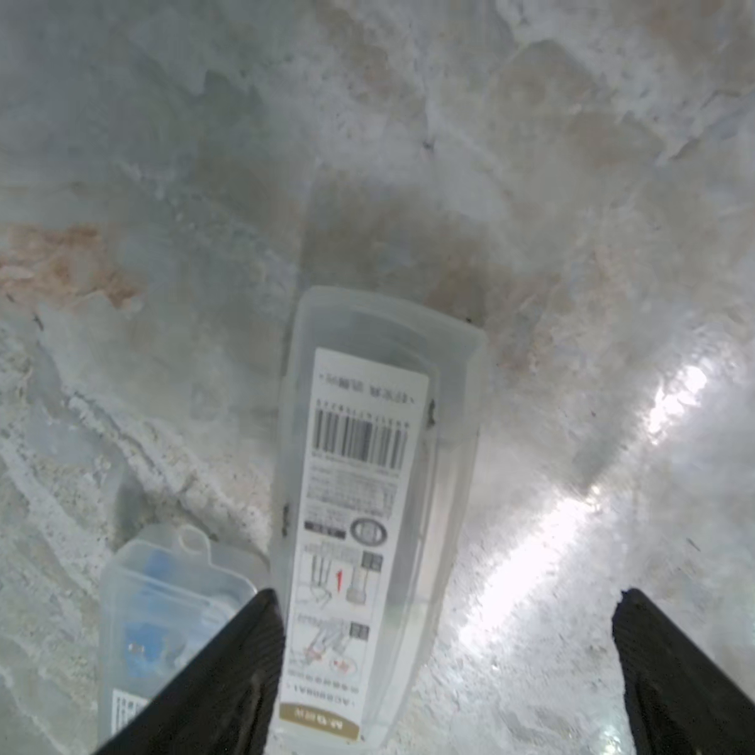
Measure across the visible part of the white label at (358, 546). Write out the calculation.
Actual size ≈ 2.5 cm
Edges: (295, 538), (395, 551)
Apparent size = √((395 - 295)² + (551 - 538)²) = 101 px
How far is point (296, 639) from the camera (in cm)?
11.6
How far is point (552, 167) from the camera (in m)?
0.095
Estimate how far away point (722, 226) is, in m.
0.096
